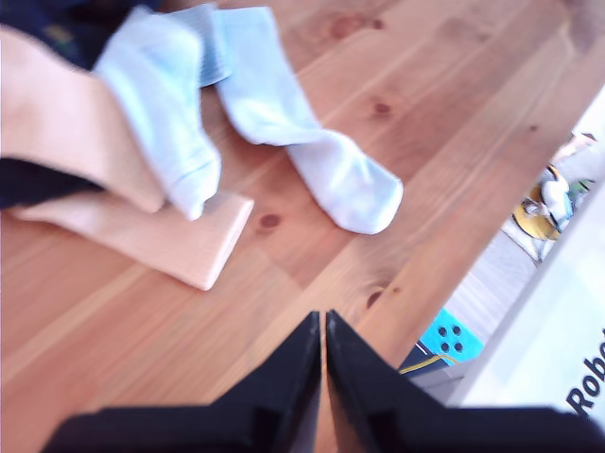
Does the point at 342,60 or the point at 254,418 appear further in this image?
the point at 342,60

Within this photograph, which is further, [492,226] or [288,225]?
[492,226]

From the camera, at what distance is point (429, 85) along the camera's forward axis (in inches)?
16.47

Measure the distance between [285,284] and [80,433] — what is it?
25.1cm

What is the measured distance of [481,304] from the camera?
3.889 ft

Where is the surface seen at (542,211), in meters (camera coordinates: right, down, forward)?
(0.710, -0.061, 1.310)

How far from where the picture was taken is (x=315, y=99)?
0.374 m

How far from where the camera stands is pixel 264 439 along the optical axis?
6.1 centimetres

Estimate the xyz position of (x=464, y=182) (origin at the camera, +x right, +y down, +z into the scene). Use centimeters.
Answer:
(14.0, -4.4, 38.5)

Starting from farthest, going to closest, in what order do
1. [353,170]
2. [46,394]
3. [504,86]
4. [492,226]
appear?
[504,86] → [492,226] → [353,170] → [46,394]

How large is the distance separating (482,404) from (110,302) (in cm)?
25.7

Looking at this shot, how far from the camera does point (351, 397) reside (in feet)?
0.286

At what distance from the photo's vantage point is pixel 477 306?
1180mm

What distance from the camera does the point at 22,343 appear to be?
0.818 feet

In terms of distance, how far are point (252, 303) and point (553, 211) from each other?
1.290 metres

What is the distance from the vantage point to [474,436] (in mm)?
53

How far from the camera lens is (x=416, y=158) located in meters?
0.381

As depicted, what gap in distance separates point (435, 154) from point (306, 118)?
0.122 metres

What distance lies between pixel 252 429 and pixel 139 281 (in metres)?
0.247

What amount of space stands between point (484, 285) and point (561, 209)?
0.376 meters

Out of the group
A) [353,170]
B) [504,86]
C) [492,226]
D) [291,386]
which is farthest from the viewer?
[504,86]

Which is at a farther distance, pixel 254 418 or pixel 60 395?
pixel 60 395

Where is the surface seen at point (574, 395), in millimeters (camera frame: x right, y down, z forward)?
(193, 119, 311)
